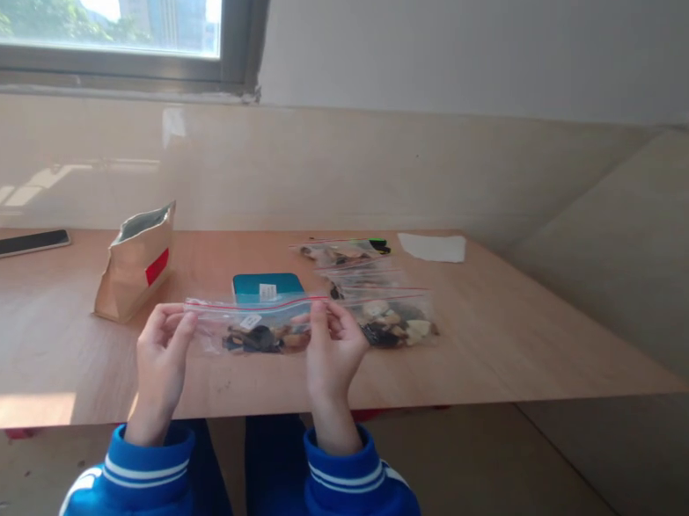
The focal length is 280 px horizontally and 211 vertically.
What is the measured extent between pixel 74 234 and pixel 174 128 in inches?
32.69

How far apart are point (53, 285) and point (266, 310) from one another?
44.0 centimetres

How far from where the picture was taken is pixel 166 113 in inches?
37.19

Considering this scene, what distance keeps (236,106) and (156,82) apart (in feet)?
0.481

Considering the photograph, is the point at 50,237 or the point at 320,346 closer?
the point at 320,346

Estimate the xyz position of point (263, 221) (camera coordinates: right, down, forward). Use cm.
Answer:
(-19.5, -12.0, 67.6)

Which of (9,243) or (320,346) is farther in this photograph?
(9,243)

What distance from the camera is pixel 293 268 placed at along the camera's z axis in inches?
24.11

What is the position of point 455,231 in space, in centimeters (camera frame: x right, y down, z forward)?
(26.9, -9.3, 89.9)

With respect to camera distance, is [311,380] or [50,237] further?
[50,237]

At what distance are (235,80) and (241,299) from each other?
512 mm

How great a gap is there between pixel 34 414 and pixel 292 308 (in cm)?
35.6

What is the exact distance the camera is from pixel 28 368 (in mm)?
267

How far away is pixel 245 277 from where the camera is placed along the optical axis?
51.5 cm

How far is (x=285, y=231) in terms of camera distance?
72.9 centimetres

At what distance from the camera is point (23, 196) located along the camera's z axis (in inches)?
51.61

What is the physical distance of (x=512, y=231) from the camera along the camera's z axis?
0.968m

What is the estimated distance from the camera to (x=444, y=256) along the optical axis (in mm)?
810

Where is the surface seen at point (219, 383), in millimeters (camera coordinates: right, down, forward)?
(-166, 234, 365)

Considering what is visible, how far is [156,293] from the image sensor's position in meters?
0.444

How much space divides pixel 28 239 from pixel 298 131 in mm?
671
